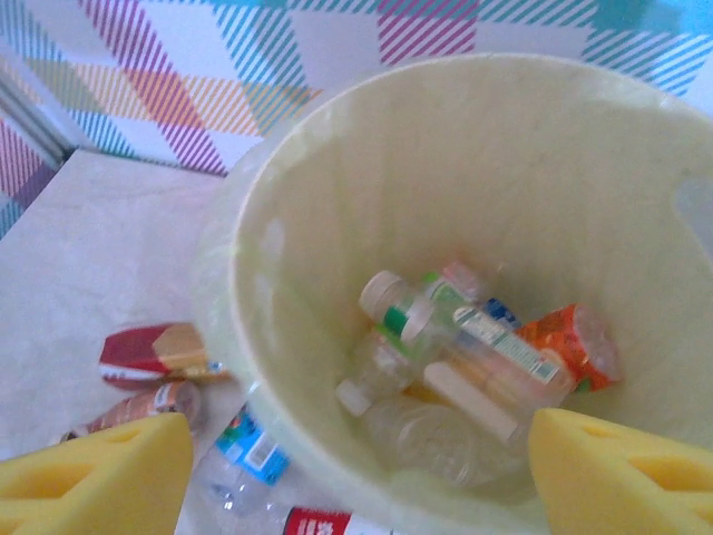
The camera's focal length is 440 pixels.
The cream cap at <381, 291> lies at roughly 353 millimeters from the camera.
The distance from the camera to the bin at <504, 167> is 317 millimeters.
Along the camera's viewing axis, the crumpled orange label at <570, 346> is 305 millimeters out.
The Euclidean distance from the crumpled orange label at <570, 346> to the cream cap at <381, 291> measures 143 millimeters.
